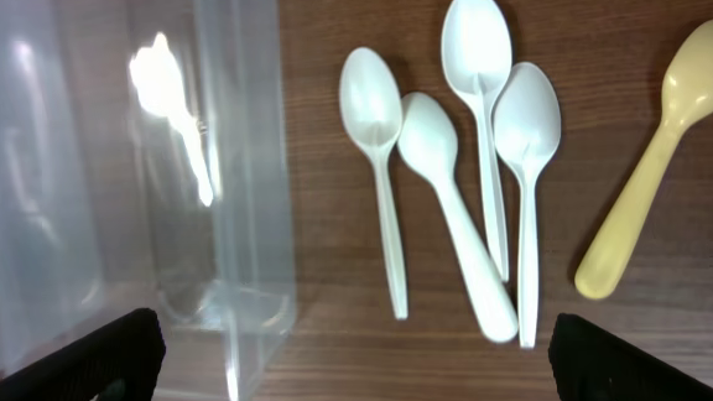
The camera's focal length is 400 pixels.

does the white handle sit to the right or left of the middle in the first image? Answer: right
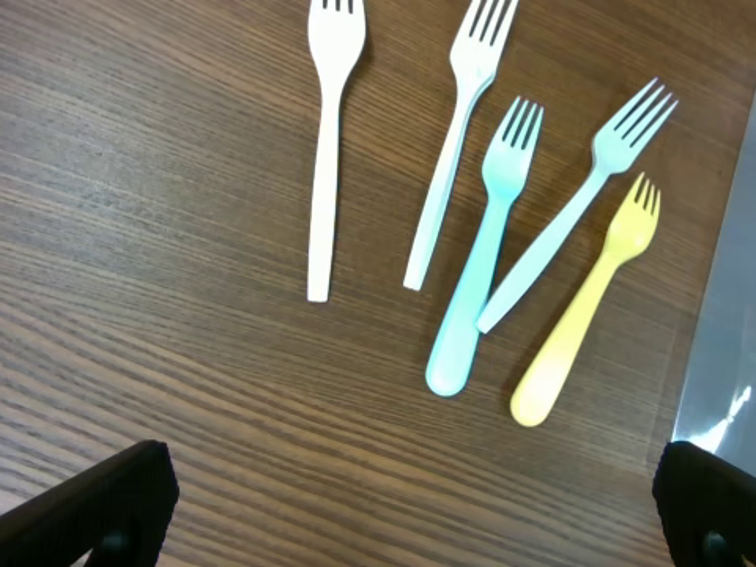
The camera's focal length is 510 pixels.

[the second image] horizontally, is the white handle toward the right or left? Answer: right
